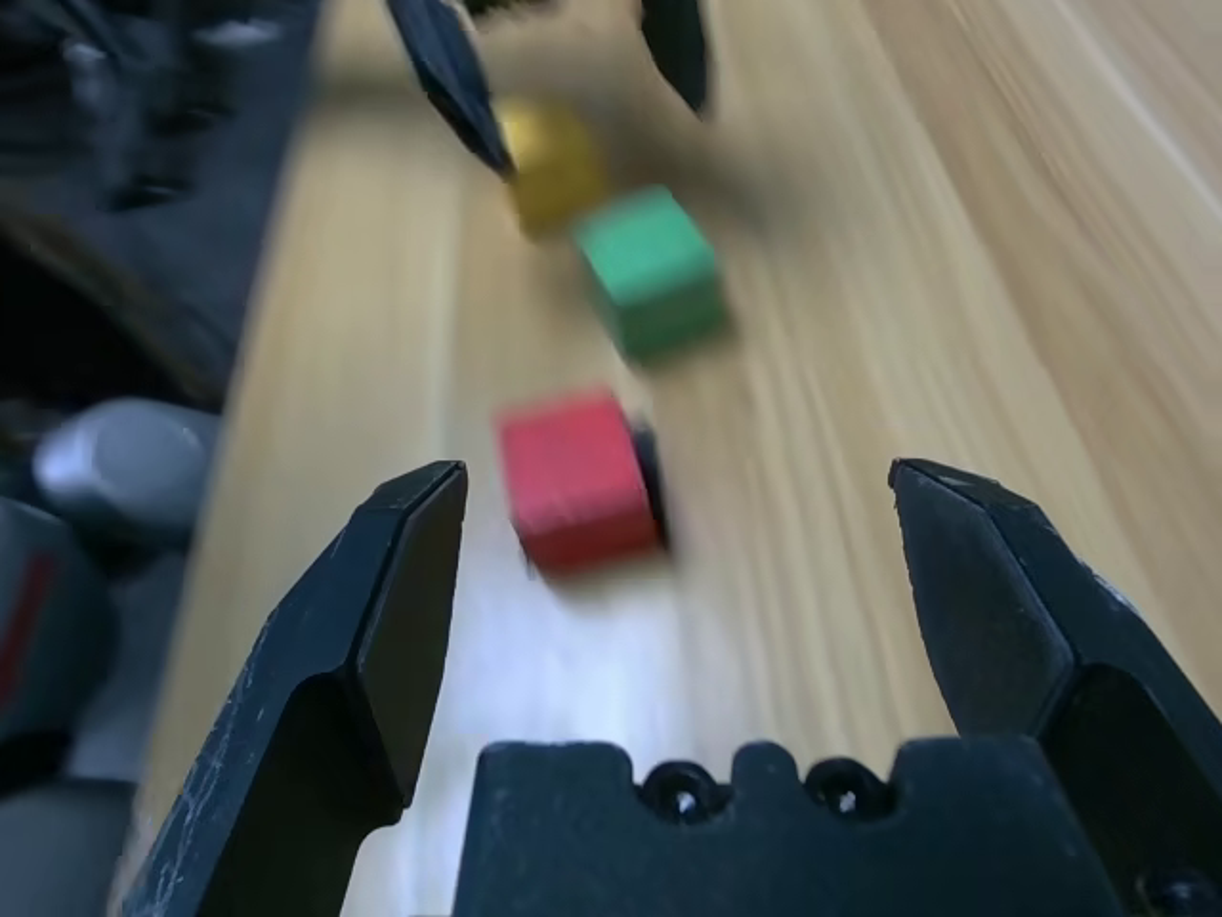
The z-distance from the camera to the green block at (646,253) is 0.256 metres.
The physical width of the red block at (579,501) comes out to 0.038 metres.
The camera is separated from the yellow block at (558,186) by 0.322 metres.
